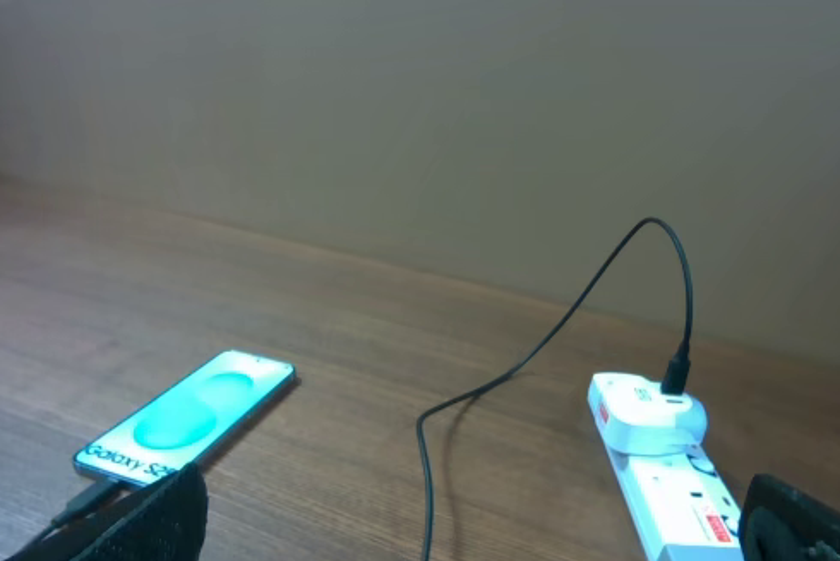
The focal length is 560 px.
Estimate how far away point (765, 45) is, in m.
0.492
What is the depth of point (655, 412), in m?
0.362
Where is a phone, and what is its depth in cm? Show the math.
Position in the image: (168, 434)
Endpoints: (107, 476), (275, 360)
Size in the image = √((275 − 107)² + (476 − 360)²) = 204 px
True size ≈ 14.1 cm
Distance = focal length × true size ÷ size in the image = 560 × 14.1 ÷ 204 = 38.7 cm
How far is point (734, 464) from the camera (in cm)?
41.5
